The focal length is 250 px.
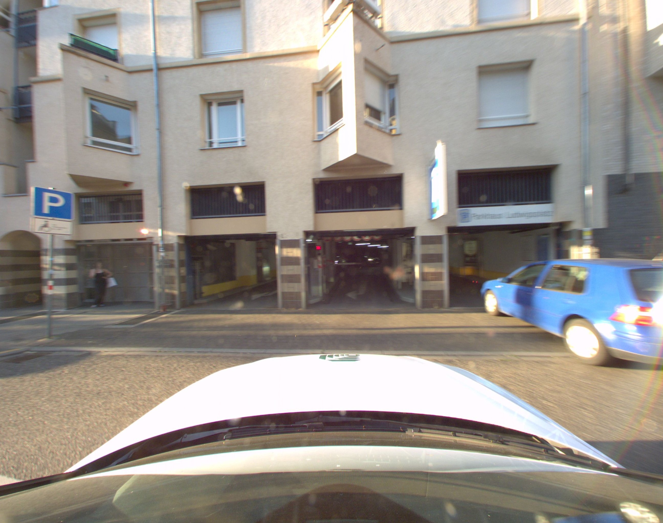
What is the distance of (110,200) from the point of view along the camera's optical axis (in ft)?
26.7

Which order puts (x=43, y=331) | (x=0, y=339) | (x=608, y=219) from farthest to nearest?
(x=608, y=219), (x=43, y=331), (x=0, y=339)

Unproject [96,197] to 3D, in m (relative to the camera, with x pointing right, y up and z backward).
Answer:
(-9.12, 2.34, -9.45)

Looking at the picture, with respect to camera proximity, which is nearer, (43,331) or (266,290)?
(43,331)

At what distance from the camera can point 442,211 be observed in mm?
5728

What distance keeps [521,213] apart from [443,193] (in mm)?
2779

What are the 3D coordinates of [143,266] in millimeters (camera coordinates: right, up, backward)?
(-7342, -234, -9447)

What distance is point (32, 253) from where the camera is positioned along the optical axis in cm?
939

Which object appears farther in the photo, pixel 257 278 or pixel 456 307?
pixel 257 278

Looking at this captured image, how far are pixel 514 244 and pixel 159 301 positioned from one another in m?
13.6

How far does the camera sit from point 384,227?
717 cm

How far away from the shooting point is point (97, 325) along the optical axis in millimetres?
6132

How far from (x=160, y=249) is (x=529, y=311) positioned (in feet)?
31.5

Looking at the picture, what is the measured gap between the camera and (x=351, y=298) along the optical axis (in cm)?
874

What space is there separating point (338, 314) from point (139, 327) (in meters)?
4.97

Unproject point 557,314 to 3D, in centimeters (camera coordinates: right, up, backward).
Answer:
(348, -85, -389)

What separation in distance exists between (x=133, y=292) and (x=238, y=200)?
5956 millimetres

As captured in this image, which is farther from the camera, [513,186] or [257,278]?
[257,278]

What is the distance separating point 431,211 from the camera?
6.78 meters

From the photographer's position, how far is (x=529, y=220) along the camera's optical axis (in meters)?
6.77

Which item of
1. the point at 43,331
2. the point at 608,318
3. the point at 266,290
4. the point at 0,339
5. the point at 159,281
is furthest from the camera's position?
the point at 266,290

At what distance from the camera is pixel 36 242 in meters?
9.56

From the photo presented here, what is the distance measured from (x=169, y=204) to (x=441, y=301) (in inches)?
340
